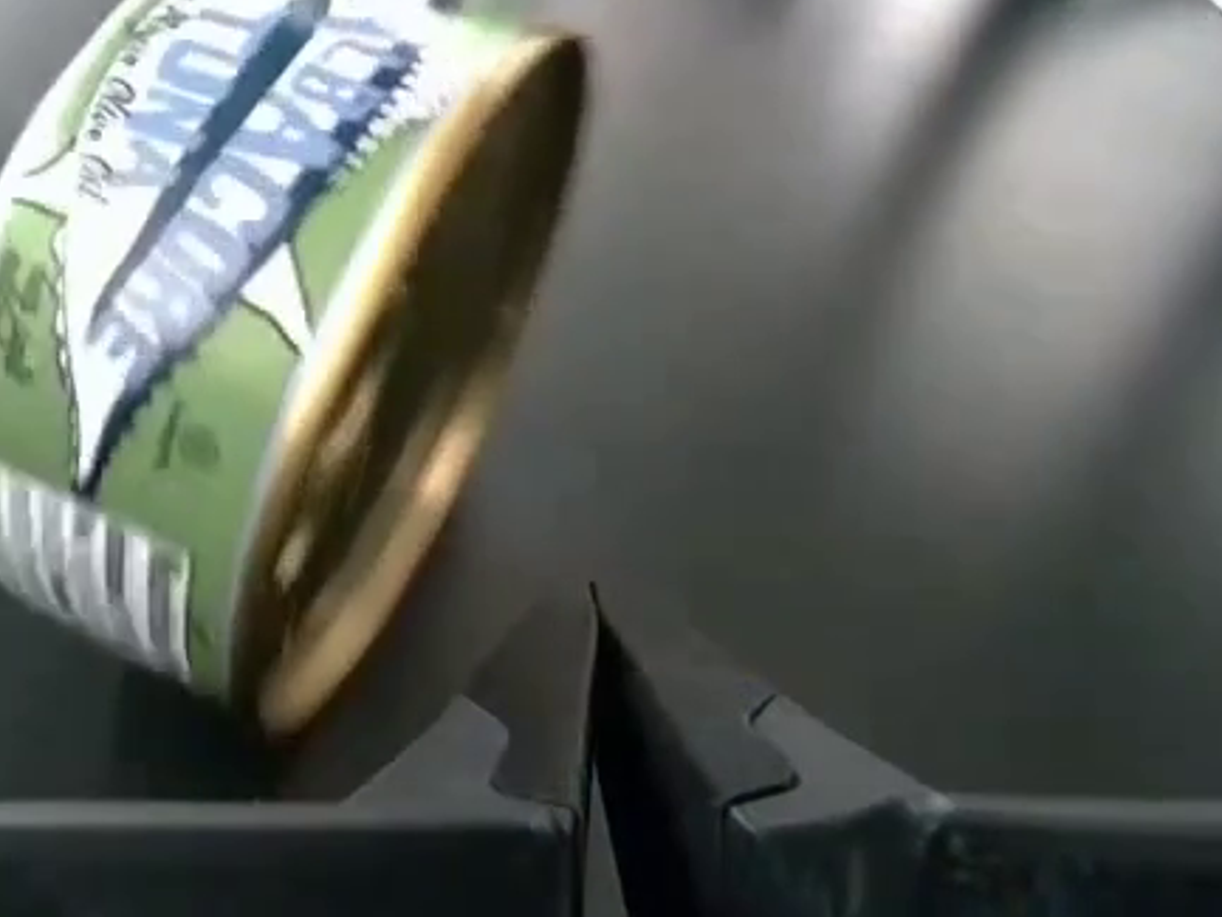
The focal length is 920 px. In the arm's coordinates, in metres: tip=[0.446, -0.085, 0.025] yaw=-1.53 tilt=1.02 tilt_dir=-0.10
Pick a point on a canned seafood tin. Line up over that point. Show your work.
Canned seafood tin: at (269, 373)
Where the gripper would land: (541, 720)
Offset right in the image ≈ -0.039 m
Offset up in the image ≈ 0.003 m
Image right, in the arm's axes = (cos(yaw), sin(yaw)) = (cos(-1.53), sin(-1.53)) = (0.041, -0.999)
Image up, in the arm's axes = (-sin(yaw), cos(yaw)) = (0.999, 0.041)
Move = offset right × image right + offset up × image up = -0.039 × (0.041, -0.999) + 0.003 × (0.999, 0.041) = (0.001, 0.039) m
New position = tip + move = (0.446, -0.085) + (0.001, 0.039) = (0.447, -0.046) m
Distance to move = √(0.001² + 0.039²) = 0.039 m
Already lined up (within 0.02 m)? 0.039 ≥ 0.02, so no
